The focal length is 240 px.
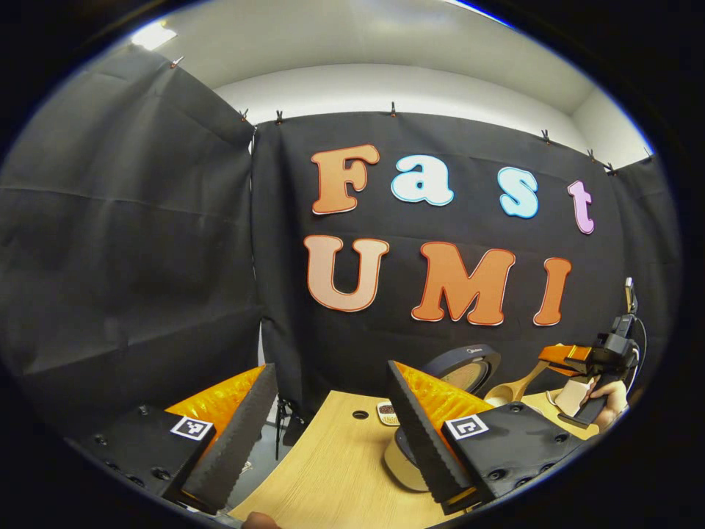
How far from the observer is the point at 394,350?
2.760ft

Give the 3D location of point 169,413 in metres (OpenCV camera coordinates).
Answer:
(-0.076, 0.074, 0.057)

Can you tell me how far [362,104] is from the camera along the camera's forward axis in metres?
0.861

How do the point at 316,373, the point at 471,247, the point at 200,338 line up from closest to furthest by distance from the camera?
the point at 200,338
the point at 471,247
the point at 316,373

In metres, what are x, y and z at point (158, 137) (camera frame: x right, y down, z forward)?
(-0.532, -0.422, 0.392)

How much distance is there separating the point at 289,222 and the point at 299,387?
91.2 cm

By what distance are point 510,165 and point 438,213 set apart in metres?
0.443

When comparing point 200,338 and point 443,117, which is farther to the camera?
point 443,117

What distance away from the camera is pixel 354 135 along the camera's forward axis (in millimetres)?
863

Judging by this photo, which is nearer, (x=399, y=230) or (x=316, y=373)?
(x=399, y=230)

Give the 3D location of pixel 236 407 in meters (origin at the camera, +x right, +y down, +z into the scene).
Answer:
(-0.054, 0.080, 0.084)

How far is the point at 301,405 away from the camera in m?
0.995

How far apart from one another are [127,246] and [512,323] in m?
1.256

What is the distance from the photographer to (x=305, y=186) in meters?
0.904

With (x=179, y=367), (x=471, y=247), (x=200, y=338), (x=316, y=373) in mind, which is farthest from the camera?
(x=316, y=373)

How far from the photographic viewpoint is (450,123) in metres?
0.789

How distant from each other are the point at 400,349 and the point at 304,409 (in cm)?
67.6

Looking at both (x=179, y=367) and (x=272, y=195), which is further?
(x=272, y=195)

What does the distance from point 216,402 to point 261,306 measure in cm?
94.9

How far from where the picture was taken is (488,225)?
762mm

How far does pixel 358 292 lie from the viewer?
0.869 metres

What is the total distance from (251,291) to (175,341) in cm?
46.0

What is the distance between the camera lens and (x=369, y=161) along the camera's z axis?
2.790 ft
